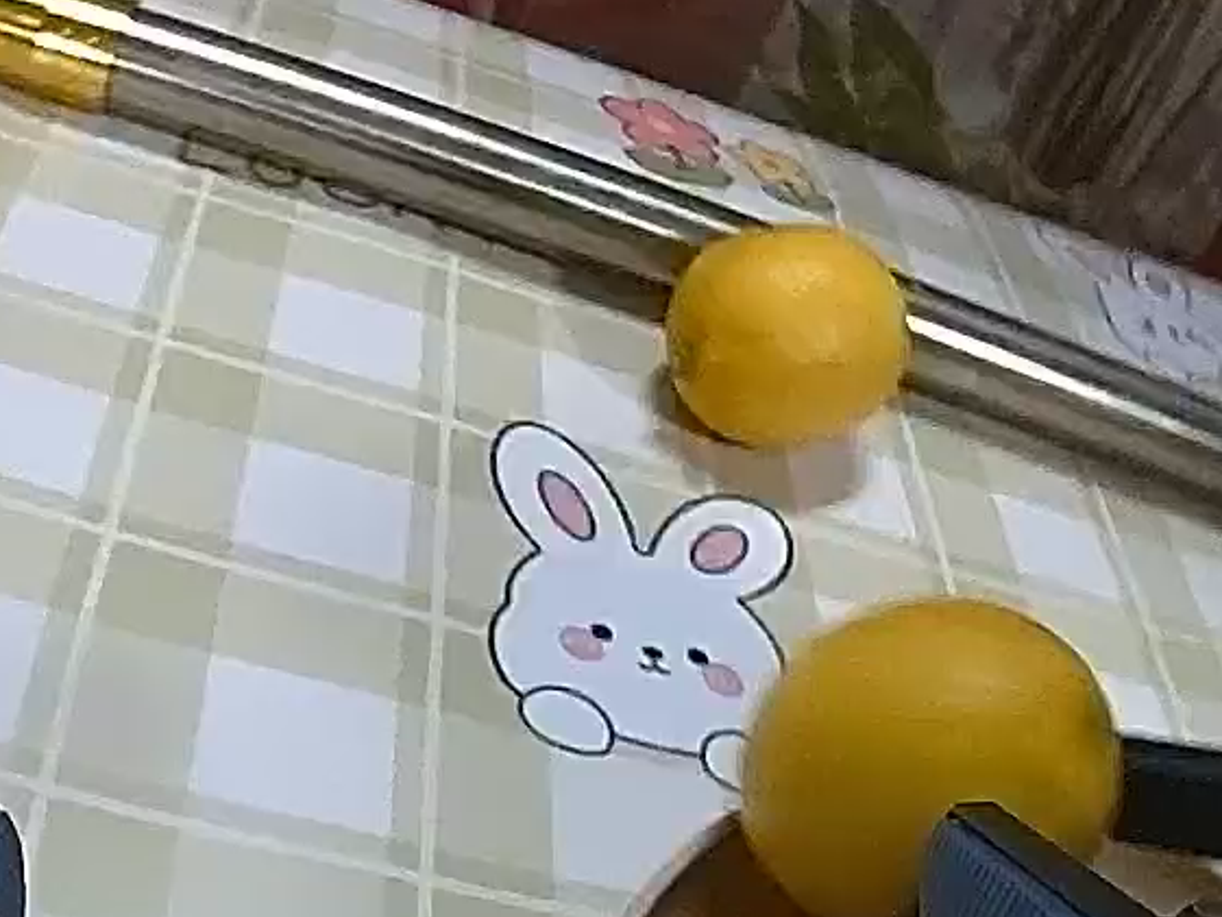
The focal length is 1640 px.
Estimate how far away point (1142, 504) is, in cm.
45.3
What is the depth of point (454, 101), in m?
0.488
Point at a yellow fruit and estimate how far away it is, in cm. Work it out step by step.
Pixel: (913, 711)
Edges: (742, 823), (1098, 687)
Size in the image = √((1098 - 742)² + (823 - 687)²) = 381 px
Physical size ≈ 5.9 cm
Distance = focal length · physical size / size in the image = 1640 · 5.9 / 381 = 25.4 cm
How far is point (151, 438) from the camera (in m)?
0.329
